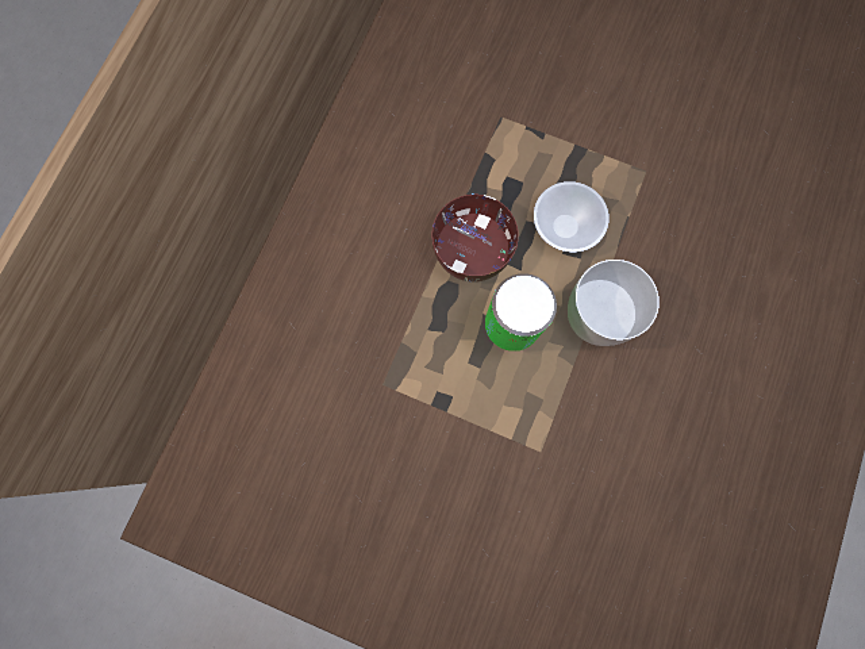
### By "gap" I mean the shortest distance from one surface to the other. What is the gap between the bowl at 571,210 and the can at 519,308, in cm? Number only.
7

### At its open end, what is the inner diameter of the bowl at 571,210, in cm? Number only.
9

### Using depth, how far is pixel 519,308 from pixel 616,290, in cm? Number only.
19

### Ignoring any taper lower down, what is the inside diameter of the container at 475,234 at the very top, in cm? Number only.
11

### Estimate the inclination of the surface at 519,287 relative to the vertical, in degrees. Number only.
90

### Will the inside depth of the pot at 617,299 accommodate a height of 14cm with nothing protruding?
no

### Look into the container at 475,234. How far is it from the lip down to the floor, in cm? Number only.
5

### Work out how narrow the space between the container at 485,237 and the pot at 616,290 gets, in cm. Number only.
9

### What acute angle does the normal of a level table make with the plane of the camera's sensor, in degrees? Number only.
78

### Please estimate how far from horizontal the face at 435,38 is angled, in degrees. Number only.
0

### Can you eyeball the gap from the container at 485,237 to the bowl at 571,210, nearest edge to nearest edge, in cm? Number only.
3

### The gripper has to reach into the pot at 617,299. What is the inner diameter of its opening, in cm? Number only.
10

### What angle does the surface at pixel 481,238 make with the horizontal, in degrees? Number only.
0

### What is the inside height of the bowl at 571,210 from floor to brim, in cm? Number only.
3

